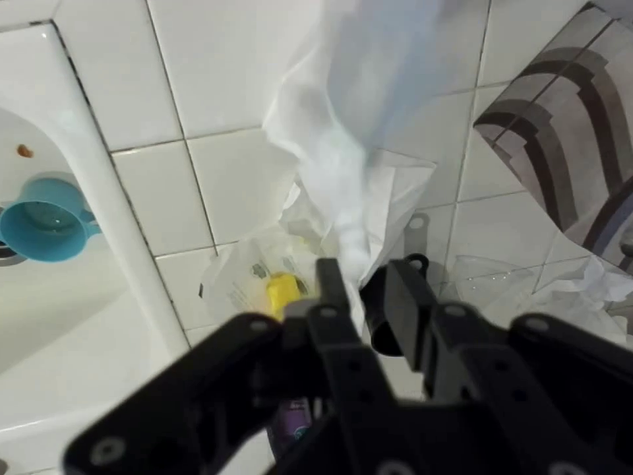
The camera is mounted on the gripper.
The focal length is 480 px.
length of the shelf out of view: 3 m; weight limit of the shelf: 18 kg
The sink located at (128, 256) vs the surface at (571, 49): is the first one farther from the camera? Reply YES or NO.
YES.
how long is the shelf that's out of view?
the shelf is 3 m long.
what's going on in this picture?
a black gripper is holding something white and thin over a white tiled surface, with crumpled plastic and a yellow item below and a blue cup in a white basin off to the left.
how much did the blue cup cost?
can't tell from the photo
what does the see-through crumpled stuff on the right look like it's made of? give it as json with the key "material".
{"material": "plastic"}
